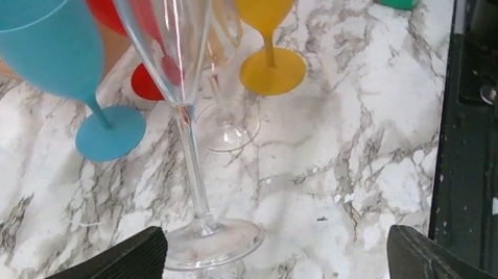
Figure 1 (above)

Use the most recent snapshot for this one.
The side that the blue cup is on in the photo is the left.
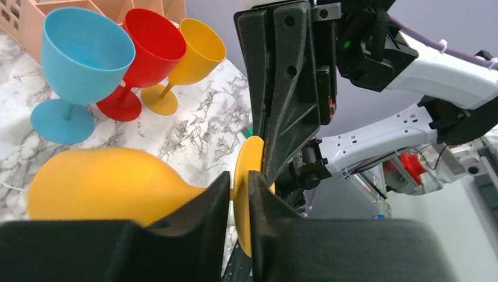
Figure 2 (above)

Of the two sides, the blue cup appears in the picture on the left.
